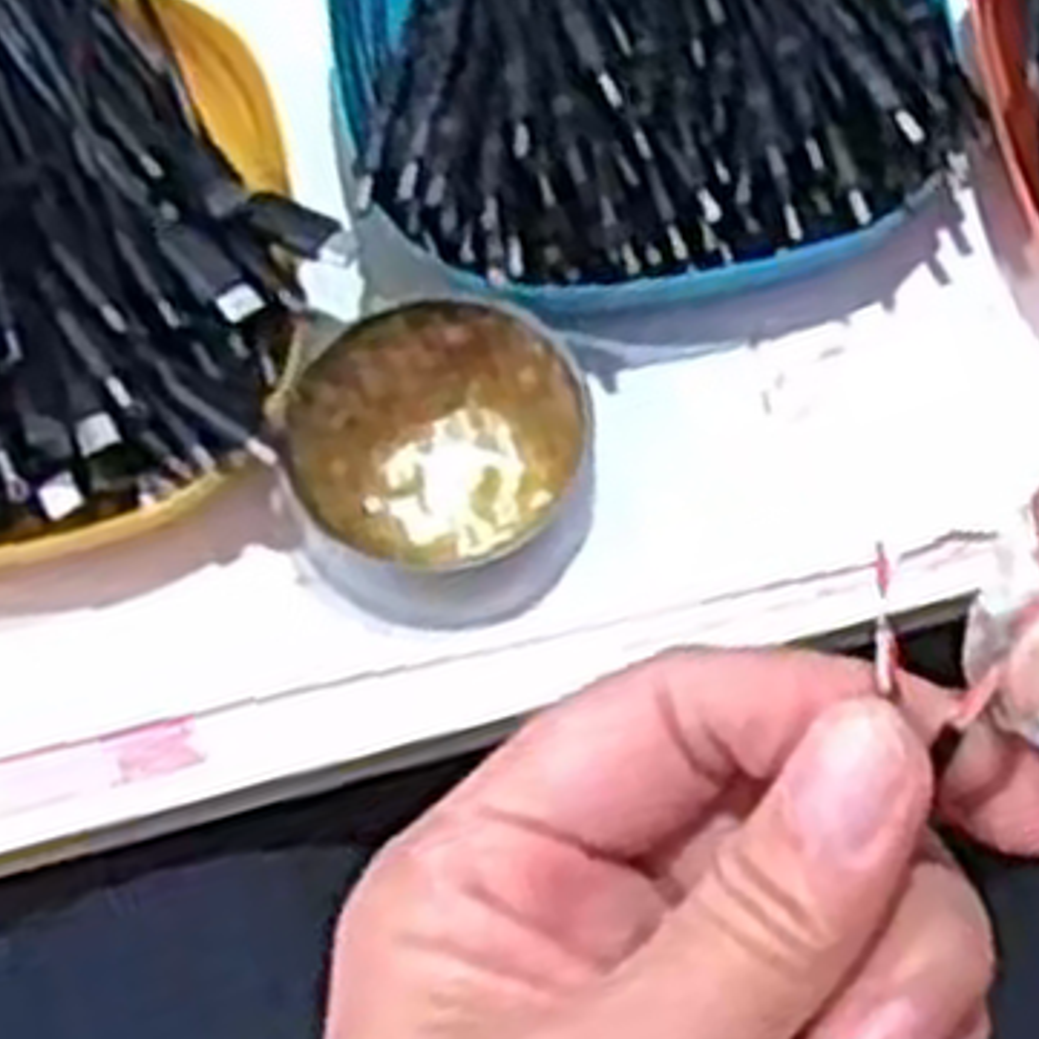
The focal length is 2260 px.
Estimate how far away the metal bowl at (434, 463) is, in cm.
47.1
